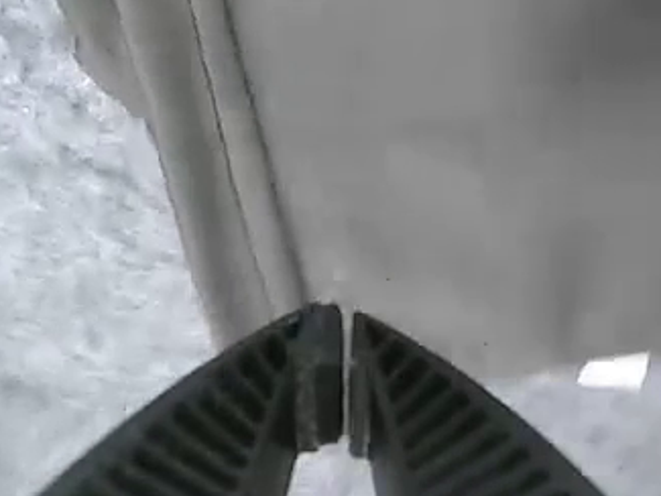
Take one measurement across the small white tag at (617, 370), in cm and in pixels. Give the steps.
Real size ~ 1.6 cm
Opposite edges: (580, 370), (645, 370)
Apparent size = 645 - 580 = 65 px
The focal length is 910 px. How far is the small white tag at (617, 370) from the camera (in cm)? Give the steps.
Depth = focal length * real size / apparent size = 910 * 1.6 / 65 = 22.4 cm
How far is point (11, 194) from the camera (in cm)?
20.7
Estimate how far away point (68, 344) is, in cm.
22.3
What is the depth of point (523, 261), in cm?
21.2
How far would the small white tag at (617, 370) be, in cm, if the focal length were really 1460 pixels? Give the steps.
Depth = focal length * real size / apparent size = 1460 * 1.6 / 65 = 35.9 cm
